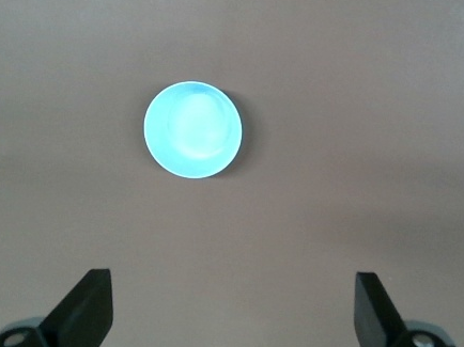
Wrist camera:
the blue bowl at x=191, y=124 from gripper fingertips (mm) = 390
